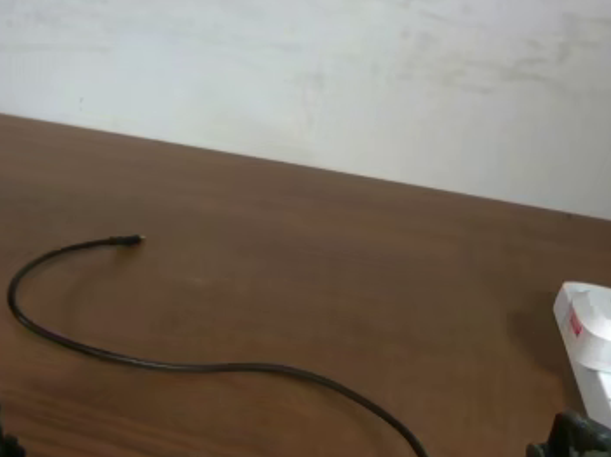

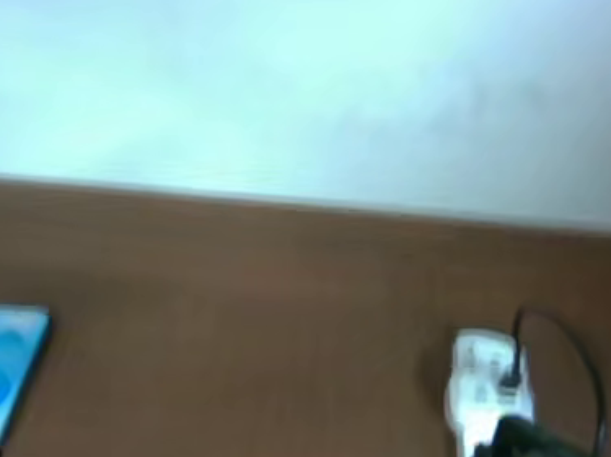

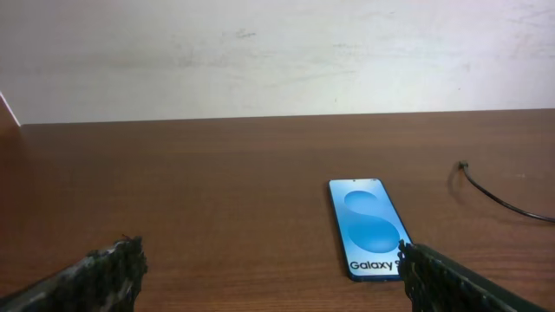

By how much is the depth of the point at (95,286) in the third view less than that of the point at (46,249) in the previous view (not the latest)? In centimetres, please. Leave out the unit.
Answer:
56.8
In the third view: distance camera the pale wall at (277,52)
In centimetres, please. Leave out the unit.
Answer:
55.7
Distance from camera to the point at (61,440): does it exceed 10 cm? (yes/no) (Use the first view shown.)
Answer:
Yes
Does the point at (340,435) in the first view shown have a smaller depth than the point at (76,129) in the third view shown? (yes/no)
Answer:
Yes
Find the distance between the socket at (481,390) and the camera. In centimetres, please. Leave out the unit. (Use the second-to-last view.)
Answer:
48.4
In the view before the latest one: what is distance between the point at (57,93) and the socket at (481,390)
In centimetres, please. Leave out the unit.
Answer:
56.7
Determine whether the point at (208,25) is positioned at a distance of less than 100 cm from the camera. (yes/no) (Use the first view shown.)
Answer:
Yes
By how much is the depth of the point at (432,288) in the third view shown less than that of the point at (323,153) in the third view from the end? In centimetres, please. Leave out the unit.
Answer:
54.5
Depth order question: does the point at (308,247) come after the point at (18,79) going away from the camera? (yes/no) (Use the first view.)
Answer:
No
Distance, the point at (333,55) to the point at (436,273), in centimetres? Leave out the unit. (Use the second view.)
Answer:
27.8
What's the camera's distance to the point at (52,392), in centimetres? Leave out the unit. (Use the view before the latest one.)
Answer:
51.7
